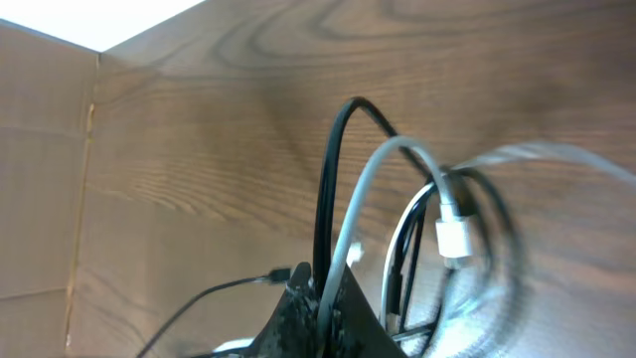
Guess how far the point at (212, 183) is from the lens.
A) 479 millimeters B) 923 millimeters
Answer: A
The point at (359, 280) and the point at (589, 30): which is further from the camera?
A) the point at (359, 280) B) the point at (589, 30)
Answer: A
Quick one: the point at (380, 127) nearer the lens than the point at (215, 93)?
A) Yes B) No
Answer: A
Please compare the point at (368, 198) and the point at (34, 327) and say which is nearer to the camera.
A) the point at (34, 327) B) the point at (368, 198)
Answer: B
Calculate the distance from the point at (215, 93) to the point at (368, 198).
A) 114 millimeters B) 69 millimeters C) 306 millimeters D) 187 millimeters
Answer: C
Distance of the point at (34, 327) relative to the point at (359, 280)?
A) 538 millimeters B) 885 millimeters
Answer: B
